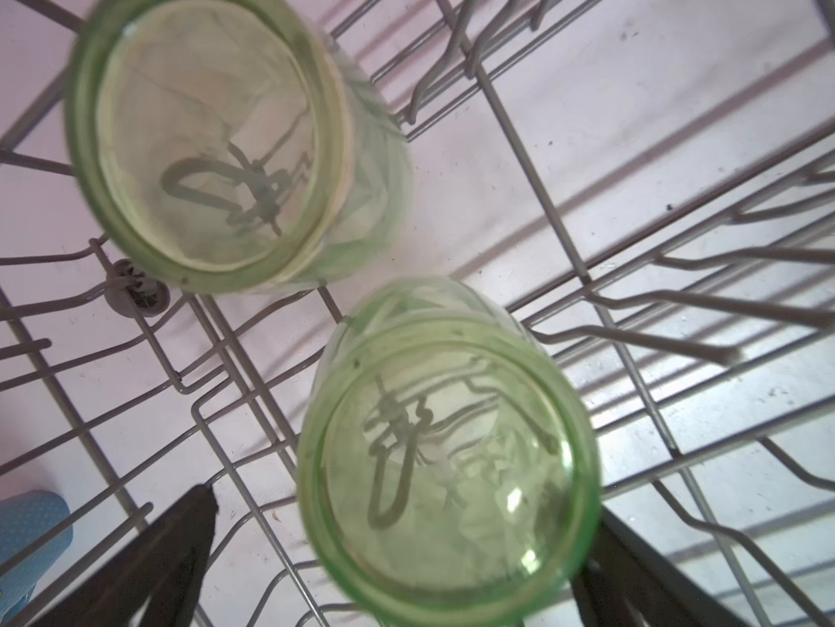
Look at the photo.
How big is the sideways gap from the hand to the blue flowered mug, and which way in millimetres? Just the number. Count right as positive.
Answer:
-269
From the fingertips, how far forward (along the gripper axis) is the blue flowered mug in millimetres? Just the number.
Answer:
116
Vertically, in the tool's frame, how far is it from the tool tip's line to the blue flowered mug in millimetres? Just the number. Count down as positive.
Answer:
164
